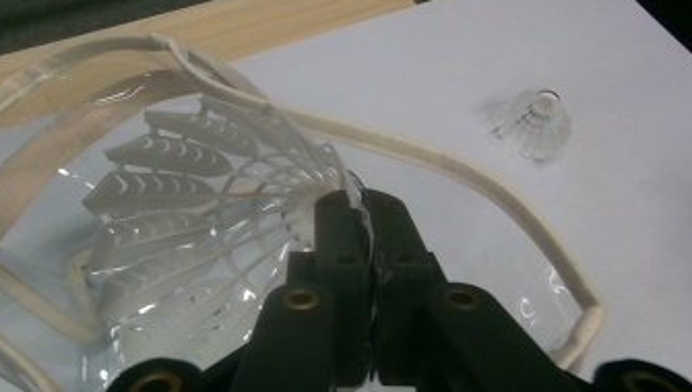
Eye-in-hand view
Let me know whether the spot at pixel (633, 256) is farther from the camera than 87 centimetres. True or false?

False

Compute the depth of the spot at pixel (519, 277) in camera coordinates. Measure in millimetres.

Roughly 395 millimetres from the viewpoint.

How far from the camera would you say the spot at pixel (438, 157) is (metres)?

Depth: 0.194 metres.

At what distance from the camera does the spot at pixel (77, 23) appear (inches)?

Its depth is about 47.0 inches.

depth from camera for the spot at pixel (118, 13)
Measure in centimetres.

About 123.7 centimetres.

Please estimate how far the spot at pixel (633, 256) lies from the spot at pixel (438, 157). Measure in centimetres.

Roughly 33.4 centimetres in a straight line.

